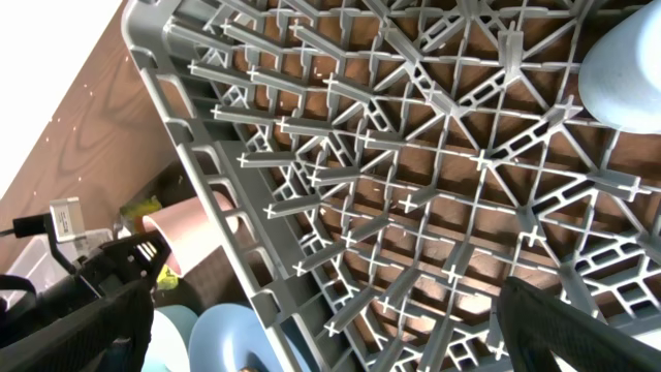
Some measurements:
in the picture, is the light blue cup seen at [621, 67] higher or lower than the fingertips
higher

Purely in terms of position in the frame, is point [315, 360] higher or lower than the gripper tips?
lower

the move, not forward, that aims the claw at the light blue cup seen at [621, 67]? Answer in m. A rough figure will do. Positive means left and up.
-0.15, 0.05

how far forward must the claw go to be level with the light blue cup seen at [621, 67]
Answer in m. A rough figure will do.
0.11

